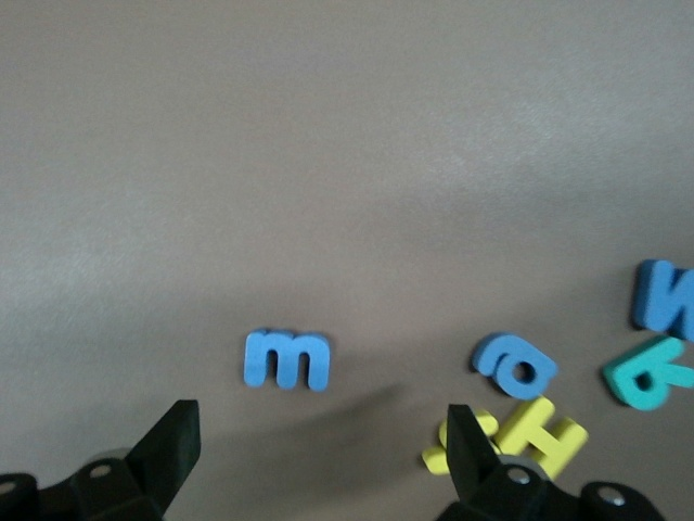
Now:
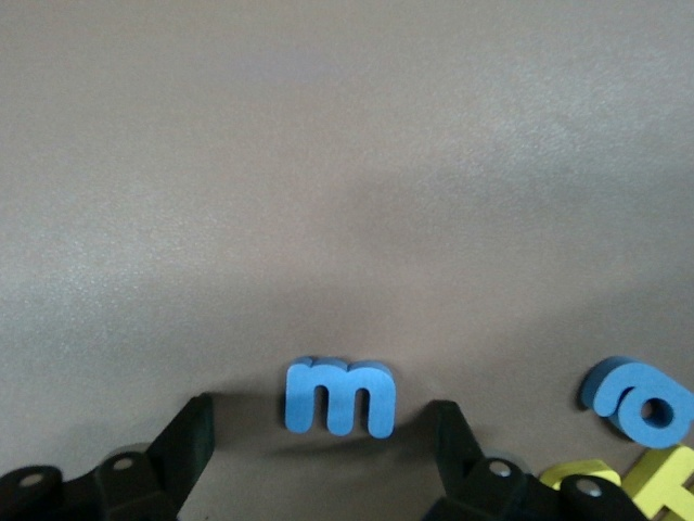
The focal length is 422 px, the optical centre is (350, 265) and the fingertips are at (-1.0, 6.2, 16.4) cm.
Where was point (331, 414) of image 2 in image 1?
[279, 372]
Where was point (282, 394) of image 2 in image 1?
[242, 356]
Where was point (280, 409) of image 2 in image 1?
[240, 368]
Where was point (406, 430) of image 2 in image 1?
[337, 385]
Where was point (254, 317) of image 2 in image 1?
[222, 297]
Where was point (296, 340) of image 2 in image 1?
[254, 315]
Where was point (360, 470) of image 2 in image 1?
[302, 417]
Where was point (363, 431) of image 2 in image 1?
[304, 385]
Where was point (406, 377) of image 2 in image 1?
[338, 345]
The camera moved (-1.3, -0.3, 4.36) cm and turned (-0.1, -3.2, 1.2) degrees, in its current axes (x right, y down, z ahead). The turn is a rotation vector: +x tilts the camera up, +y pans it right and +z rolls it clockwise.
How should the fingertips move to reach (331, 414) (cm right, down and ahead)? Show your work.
Match in image 1: (279, 372)
Lens distortion: small
Corrected for the turn = (279, 372) rotated by (0.1, 3.2, -1.2) degrees = (305, 372)
Disparity in y = 372 - 414 = -42 px
Pixels from centre = 372 - 265 = 107 px
Depth = (focal length × move down - pixels from centre × move ahead) / disparity = (422 × (-0.3) - 107 × 4.36) / (-42) = (-126.6 - 466.52) / (-42) = -593.12 / (-42) = 14.1 cm
Right of the camera = (x - centre x) × depth / focal length = (331 - 350) × 14.1 / 422 = -0.6 cm
Down from the camera = (y - centre y) × depth / focal length = (414 - 265) × 14.1 / 422 = 5.0 cm
Offset = (right, down, depth) - fingertips = (-0.6, 5.0, 14.1) - (-1.0, 6.2, 16.4) = (0.4, -1.2, -2.3) cm
Between the fingers? maybe
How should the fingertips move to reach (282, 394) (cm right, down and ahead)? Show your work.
Match in image 1: (242, 356)
Lens distortion: small
Corrected for the turn = (242, 356) rotated by (0.1, 3.2, -1.2) degrees = (269, 356)
Disparity in y = 356 - 394 = -38 px
Pixels from centre = 356 - 265 = 91 px
Depth = (focal length × move down - pixels from centre × move ahead) / disparity = (422 × (-0.3) - 91 × 4.36) / (-38) = (-126.6 - 396.76) / (-38) = -523.36 / (-38) = 13.8 cm
Right of the camera = (x - centre x) × depth / focal length = (282 - 350) × 13.8 / 422 = -2.2 cm
Down from the camera = (y - centre y) × depth / focal length = (394 - 265) × 13.8 / 422 = 4.2 cm
Offset = (right, down, depth) - fingertips = (-2.2, 4.2, 13.8) - (-1.0, 6.2, 16.4) = (-1.2, -2.0, -2.6) cm
Between the fingers? no
